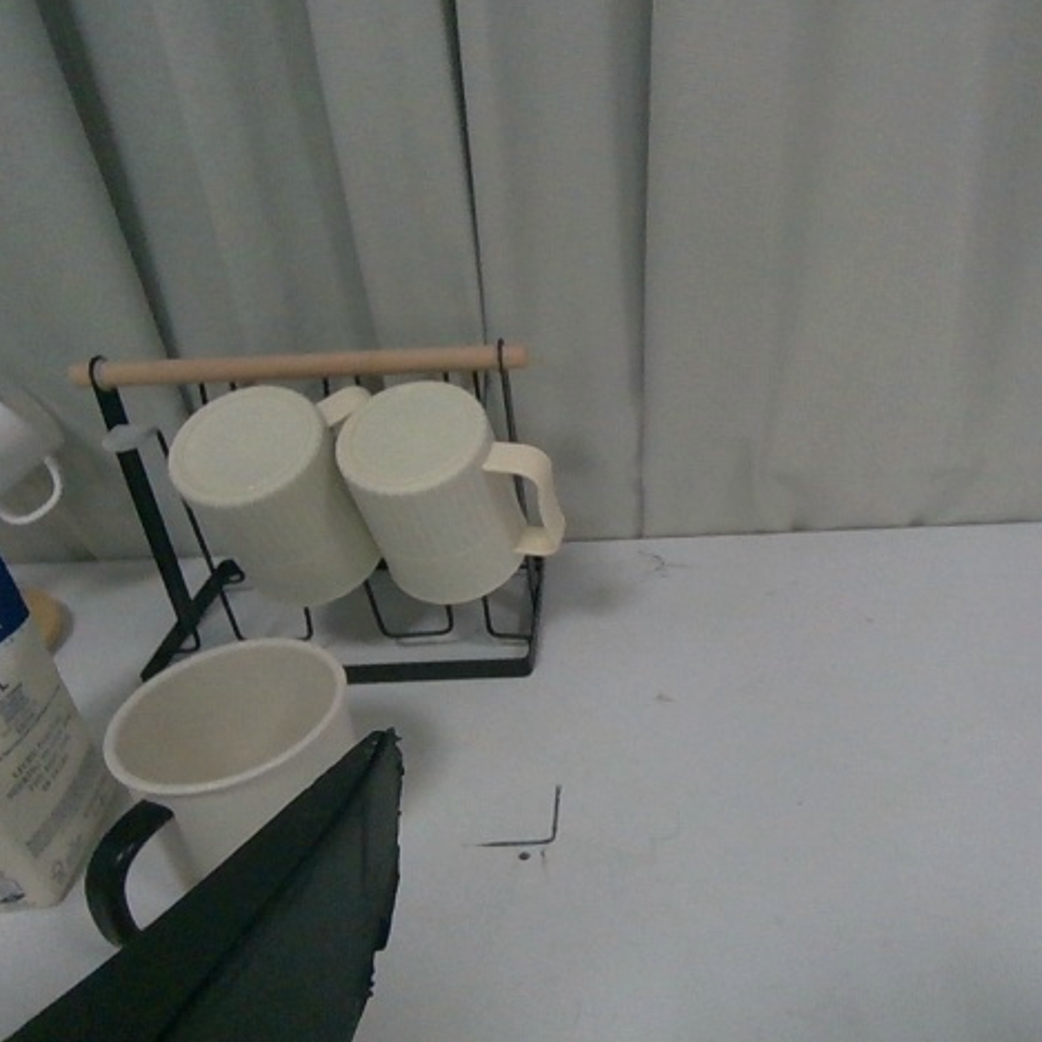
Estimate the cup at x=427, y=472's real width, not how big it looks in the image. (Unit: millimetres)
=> 88 mm.
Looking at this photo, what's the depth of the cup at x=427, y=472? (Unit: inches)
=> 16.4 in.
